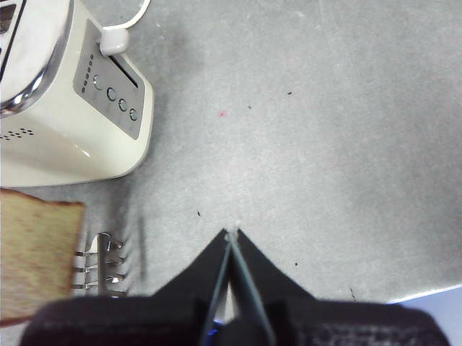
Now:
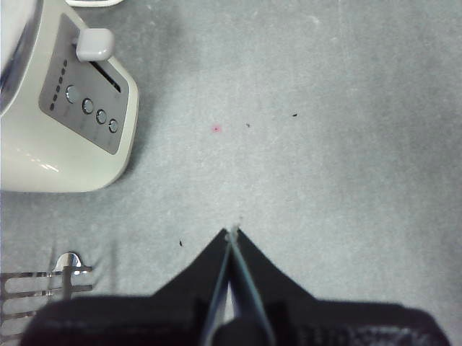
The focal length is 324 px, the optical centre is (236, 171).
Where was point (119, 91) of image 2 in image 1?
[136, 86]
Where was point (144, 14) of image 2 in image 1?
[154, 31]
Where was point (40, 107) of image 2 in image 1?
[74, 89]
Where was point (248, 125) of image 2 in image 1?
[249, 107]
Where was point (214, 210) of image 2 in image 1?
[225, 181]
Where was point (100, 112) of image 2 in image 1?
[122, 101]
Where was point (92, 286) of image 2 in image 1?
[124, 259]
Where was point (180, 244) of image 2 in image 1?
[198, 214]
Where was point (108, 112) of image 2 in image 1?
[128, 102]
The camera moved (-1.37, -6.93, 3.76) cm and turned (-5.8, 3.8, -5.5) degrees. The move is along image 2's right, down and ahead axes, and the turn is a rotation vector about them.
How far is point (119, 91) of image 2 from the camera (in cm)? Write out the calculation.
In image 1: (136, 86)
Lens distortion: small
Corrected for the turn = (136, 86) rotated by (5.8, -3.8, 5.5) degrees = (119, 37)
Shift in y = 37 - 91 = -54 px
Pixels from centre = 37 - 171 = -134 px
Depth = (focal length · move down - pixels from centre · move ahead) / shift = (324 · (-6.93) - (-134) · 3.76) / (-54) = (-2245.32 - (-503.84)) / (-54) = -1741.48 / (-54) = 32.2 cm
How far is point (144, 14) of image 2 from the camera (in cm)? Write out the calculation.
In image 1: (154, 31)
Lens distortion: small
Corrected for the turn = (154, 31) rotated by (5.8, -3.8, 5.5) degrees = (142, -22)
Shift in y = -22 - 14 = -36 px
Pixels from centre = -22 - 171 = -193 px
Depth = (focal length · move down - pixels from centre · move ahead) / shift = (324 · (-6.93) - (-193) · 3.76) / (-36) = (-2245.32 - (-725.68)) / (-36) = -1519.64 / (-36) = 42.2 cm
